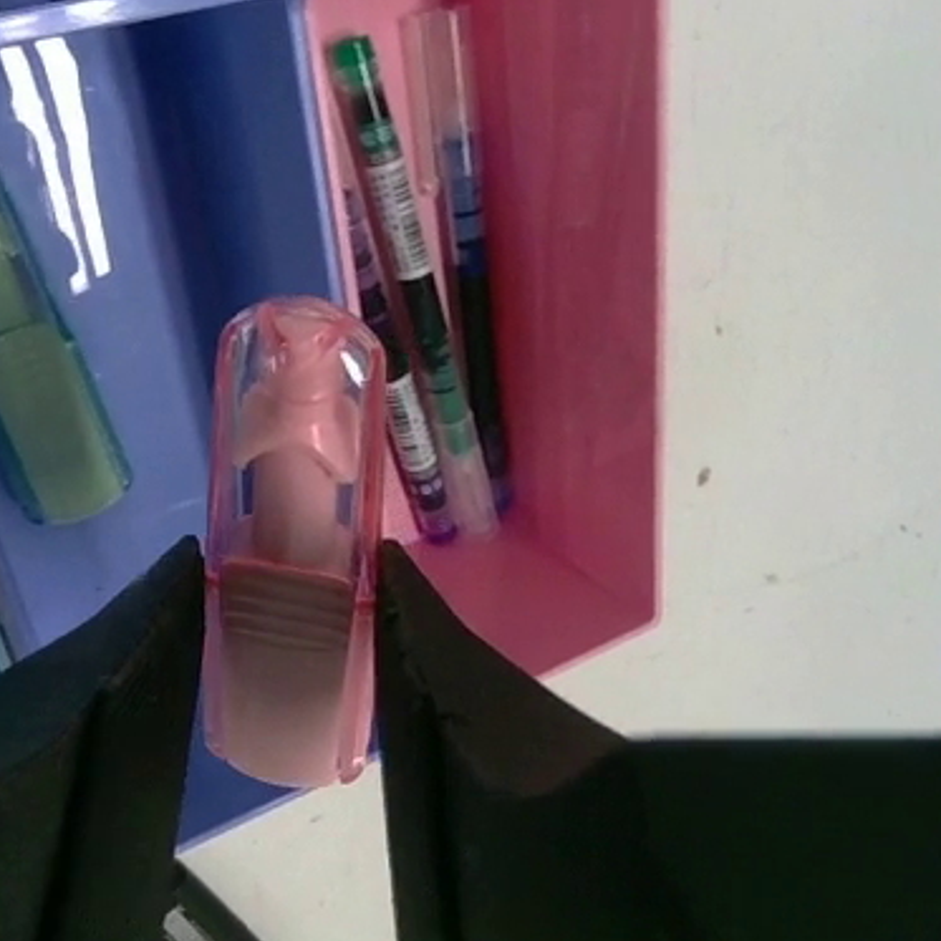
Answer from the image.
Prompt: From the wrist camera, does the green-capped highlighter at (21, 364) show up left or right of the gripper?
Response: Left

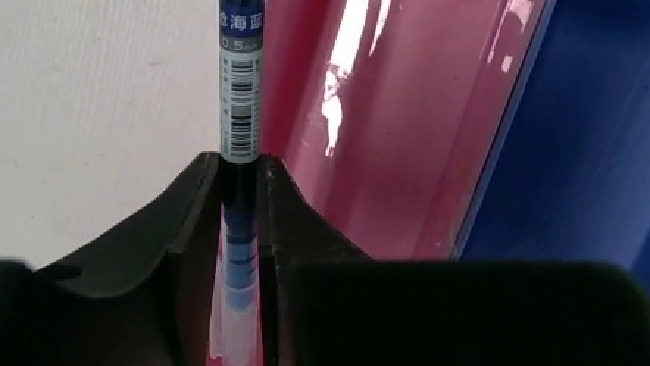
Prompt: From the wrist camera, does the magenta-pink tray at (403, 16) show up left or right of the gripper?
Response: Right

